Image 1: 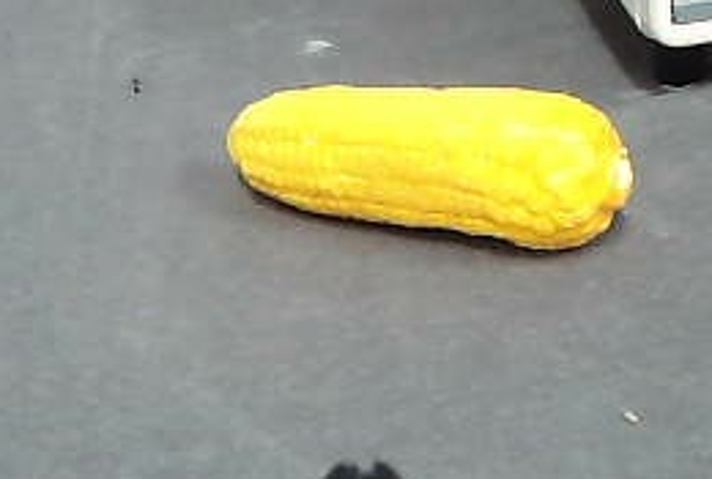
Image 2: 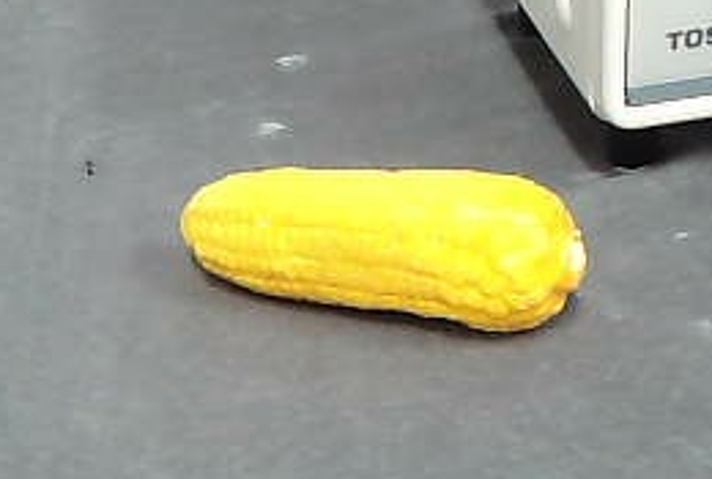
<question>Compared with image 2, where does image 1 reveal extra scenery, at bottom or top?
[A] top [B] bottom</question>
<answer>B</answer>
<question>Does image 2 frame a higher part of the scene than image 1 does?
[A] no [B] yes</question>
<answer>B</answer>
